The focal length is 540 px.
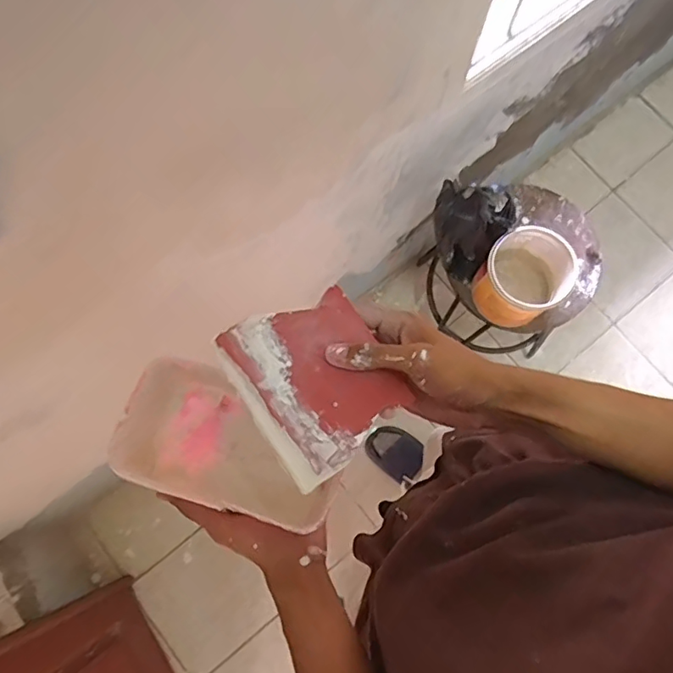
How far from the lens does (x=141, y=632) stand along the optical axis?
1371 millimetres

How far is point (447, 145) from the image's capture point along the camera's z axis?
3.547ft

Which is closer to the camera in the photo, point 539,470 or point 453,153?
point 539,470

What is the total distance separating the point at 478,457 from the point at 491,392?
0.151 metres

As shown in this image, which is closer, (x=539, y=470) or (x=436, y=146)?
(x=539, y=470)

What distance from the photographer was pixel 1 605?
1120 millimetres

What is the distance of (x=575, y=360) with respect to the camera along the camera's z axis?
1.649m

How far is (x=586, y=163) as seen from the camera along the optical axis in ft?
5.585

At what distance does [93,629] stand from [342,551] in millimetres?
607

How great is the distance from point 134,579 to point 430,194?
4.044 feet

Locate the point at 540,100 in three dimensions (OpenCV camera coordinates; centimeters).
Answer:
(47.0, -54.4, 124.9)

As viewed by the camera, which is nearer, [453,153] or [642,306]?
[453,153]

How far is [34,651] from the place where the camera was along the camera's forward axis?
98.8cm

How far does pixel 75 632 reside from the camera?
1.127 m

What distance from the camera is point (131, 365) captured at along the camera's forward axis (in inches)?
35.71

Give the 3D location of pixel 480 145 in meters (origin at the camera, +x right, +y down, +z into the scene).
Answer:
(0.319, -0.424, 1.202)

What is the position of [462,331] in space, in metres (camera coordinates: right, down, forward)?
(0.368, -0.014, 1.584)

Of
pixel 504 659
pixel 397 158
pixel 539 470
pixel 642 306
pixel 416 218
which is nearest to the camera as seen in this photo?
pixel 504 659

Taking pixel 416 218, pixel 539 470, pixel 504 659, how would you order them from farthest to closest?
pixel 416 218 → pixel 539 470 → pixel 504 659

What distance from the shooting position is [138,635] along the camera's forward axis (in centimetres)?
135.3

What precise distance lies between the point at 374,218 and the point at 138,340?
0.540 m

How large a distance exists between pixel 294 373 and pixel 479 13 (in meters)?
0.609

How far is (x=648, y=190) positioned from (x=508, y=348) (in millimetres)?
753
